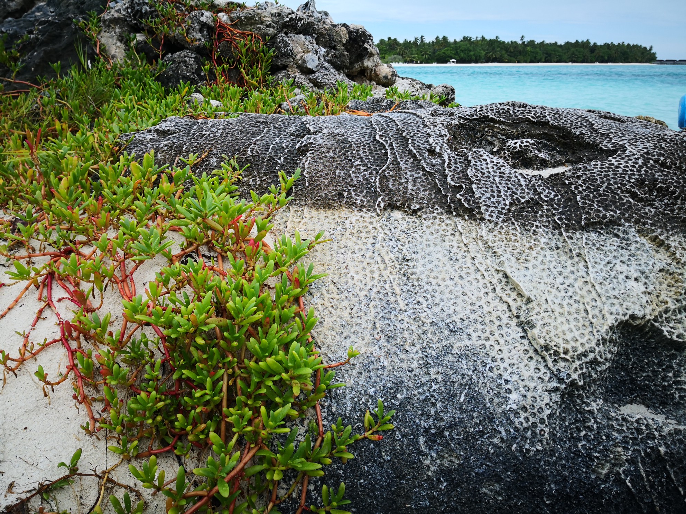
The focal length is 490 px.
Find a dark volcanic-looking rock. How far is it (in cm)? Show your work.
Location: (182, 68)
Endpoints: (158, 78), (202, 62)
Size in pixels = √((202 - 158)² + (78 - 62)²) = 47 px
Real size ≈ 25.0 cm
Distance from the camera = focal length · real size / size in pixels = 490 · 25.0 / 47 = 260.6 cm
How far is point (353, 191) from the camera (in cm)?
145.1
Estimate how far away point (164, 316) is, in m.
1.129
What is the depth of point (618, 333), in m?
1.249
